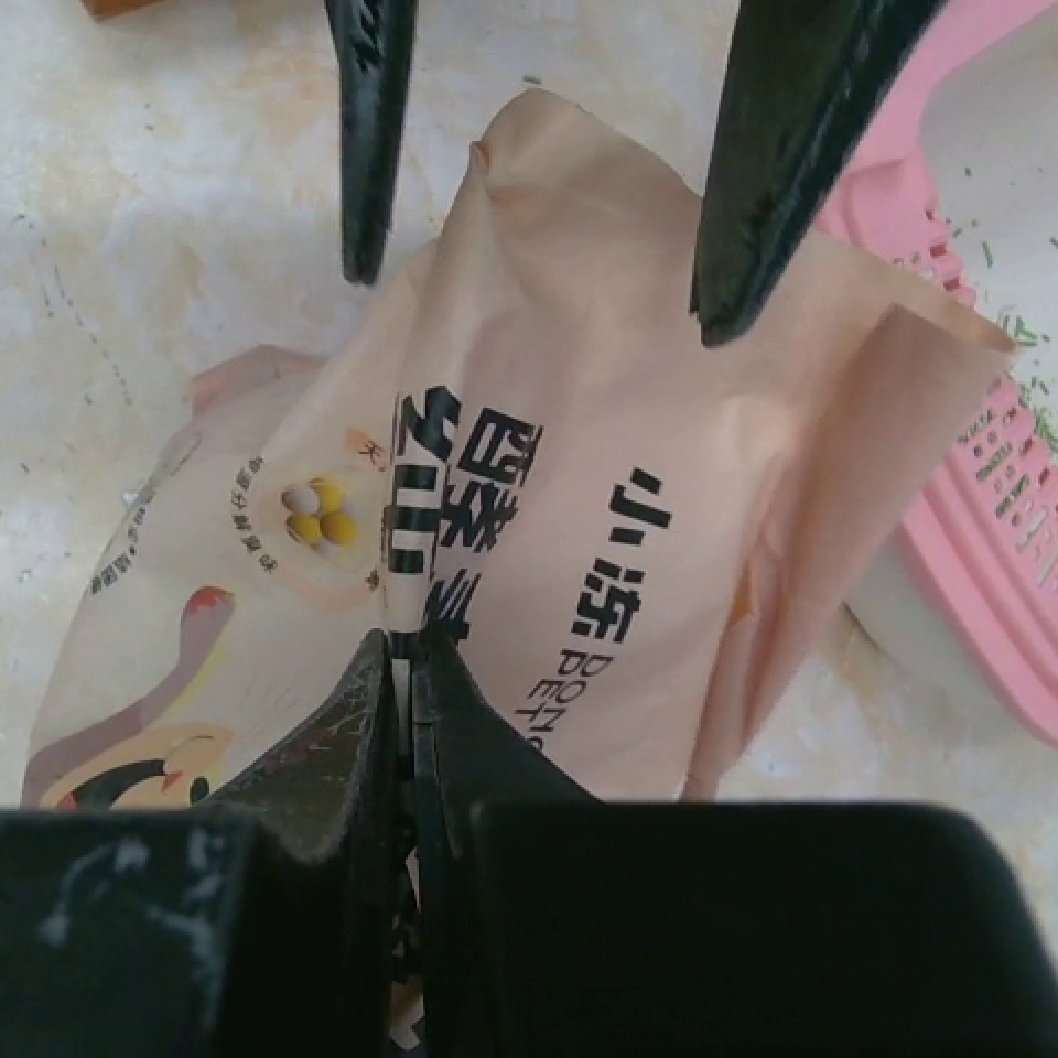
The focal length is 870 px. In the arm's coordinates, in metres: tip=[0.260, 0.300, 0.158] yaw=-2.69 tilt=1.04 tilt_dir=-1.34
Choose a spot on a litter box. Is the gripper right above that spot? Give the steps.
Litter box: at (1001, 596)
Where the gripper would land: (266, 648)
Gap right in the image ~ 0.217 m
Gap up in the image ~ 0.018 m
Image right, in the arm's axes = (cos(yaw), sin(yaw)) = (cos(-2.69), sin(-2.69)) = (-0.900, -0.436)
Image up, in the arm's axes = (-sin(yaw), cos(yaw)) = (0.436, -0.900)
Move = gap right * image right + gap up * image up = 0.217 * (-0.900, -0.436) + 0.018 * (0.436, -0.900) = (-0.187, -0.111) m
Target = tip + move = (0.260, 0.300) + (-0.187, -0.111) = (0.073, 0.189) m
Length of the move = sqrt((-0.187)**2 + (-0.111)**2) = 0.217 m
Lined up (within 0.02 m)? 0.217 >= 0.02, so no
